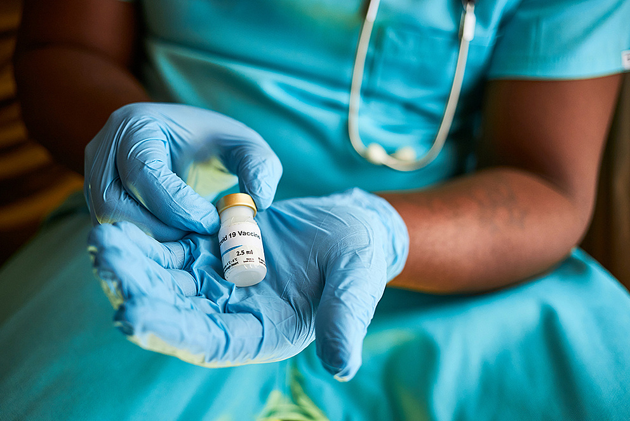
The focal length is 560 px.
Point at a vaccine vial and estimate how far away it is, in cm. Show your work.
Pixel: (241, 240)
Edges: (234, 194), (247, 286)
Size in pixels = √((247 - 234)² + (286 - 194)²) = 93 px
Actual size ≈ 4.9 cm
Distance = focal length · actual size / size in pixels = 560 · 4.9 / 93 = 29.5 cm
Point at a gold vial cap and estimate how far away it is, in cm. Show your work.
Pixel: (235, 201)
Edges: (216, 203), (253, 201)
Size in pixels = √((253 - 216)² + (203 - 201)²) = 37 px
Actual size ≈ 2.1 cm
Distance = focal length · actual size / size in pixels = 560 · 2.1 / 37 = 31.8 cm
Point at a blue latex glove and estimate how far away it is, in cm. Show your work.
Pixel: (268, 311)
Edges: (111, 301), (401, 268)
Size in pixels = √((401 - 111)² + (301 - 268)²) = 292 px
Actual size ≈ 14.8 cm
Distance = focal length · actual size / size in pixels = 560 · 14.8 / 292 = 28.4 cm
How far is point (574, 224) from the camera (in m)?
0.439
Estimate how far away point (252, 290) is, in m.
0.303
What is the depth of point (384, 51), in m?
0.433
